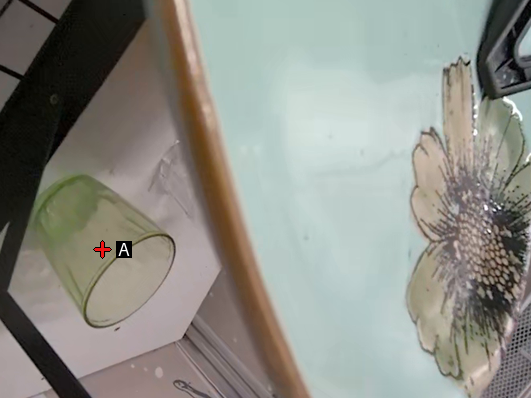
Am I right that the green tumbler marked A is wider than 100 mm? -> no
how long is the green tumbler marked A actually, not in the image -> I make the green tumbler marked A about 112 mm.
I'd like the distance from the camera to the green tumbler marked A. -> 373 mm from the camera.
